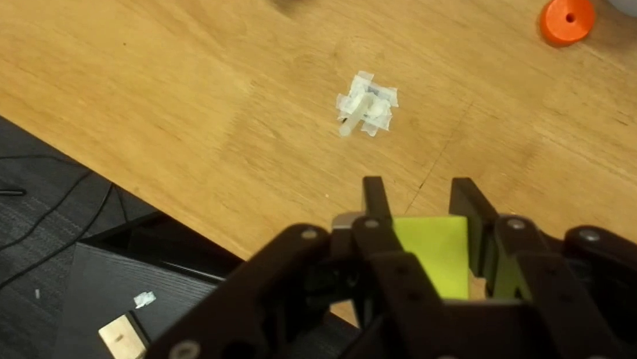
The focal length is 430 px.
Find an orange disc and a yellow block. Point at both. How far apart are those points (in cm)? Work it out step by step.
Orange disc: at (568, 15), depth ≈ 32.7 cm
Yellow block: at (432, 236), depth ≈ 14.5 cm
Offset across the image ≈ 19.7 cm
Depth offset = 32.7 - 14.5 = 18.2 cm
Total distance = √(offset across the image² + depth offset²) = √(19.7² + 18.2²) = 26.8 cm
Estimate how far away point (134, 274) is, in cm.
65.4
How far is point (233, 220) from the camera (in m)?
0.379
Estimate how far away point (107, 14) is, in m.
0.371
